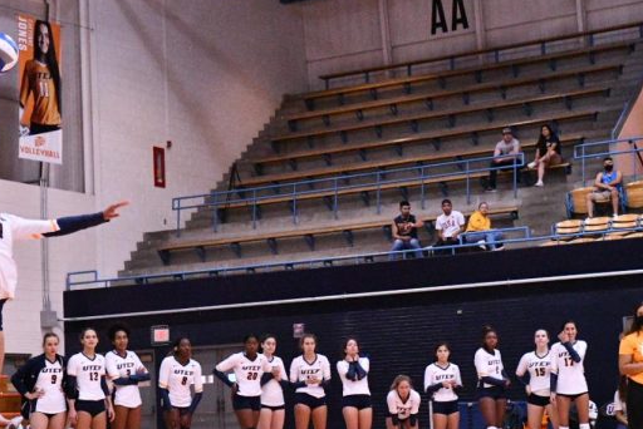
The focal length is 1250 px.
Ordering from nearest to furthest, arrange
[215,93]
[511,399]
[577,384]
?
[577,384]
[511,399]
[215,93]

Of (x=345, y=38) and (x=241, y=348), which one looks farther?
(x=345, y=38)

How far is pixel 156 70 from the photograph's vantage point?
29.6 meters

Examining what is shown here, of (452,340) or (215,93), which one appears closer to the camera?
(452,340)

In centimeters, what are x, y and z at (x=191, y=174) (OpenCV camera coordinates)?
(-315, -96, 3035)

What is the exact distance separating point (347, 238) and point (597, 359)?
23.8ft

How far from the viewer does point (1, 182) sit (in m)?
24.9

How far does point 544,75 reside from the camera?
30.5m

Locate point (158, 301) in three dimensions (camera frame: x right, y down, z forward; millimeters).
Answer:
(-3205, 1721, 24571)

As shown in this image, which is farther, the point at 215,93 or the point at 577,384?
the point at 215,93

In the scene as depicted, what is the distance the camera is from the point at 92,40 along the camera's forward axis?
90.5 ft

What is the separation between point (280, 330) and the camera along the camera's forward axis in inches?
927

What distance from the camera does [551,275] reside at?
21.1 m

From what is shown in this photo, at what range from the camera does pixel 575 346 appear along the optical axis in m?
16.3

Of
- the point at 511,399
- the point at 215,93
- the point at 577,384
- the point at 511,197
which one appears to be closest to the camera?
the point at 577,384

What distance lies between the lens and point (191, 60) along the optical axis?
101ft

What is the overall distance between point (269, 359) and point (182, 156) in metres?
14.2

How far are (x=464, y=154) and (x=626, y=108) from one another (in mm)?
3659

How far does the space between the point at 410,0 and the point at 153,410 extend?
1449 centimetres

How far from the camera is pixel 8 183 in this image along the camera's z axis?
25.1 m

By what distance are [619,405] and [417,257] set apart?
6.13 meters

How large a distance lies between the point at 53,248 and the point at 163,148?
4527 mm

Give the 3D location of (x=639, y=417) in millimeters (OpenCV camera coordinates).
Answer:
(2967, 1899, 11951)
